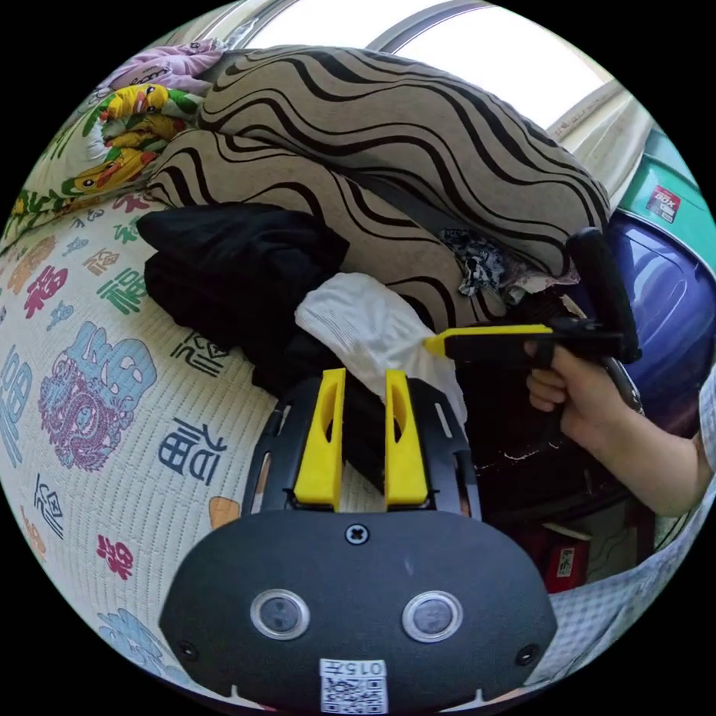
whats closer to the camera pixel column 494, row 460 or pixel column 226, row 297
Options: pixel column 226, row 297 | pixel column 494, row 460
pixel column 226, row 297
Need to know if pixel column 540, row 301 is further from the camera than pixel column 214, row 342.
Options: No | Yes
Yes
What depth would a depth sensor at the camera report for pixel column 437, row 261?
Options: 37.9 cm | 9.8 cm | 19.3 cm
37.9 cm
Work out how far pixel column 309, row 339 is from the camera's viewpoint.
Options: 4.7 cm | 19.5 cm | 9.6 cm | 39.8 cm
19.5 cm
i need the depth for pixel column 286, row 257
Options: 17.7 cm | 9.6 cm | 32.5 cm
17.7 cm
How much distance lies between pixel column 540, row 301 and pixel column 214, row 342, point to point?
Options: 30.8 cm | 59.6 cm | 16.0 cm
59.6 cm
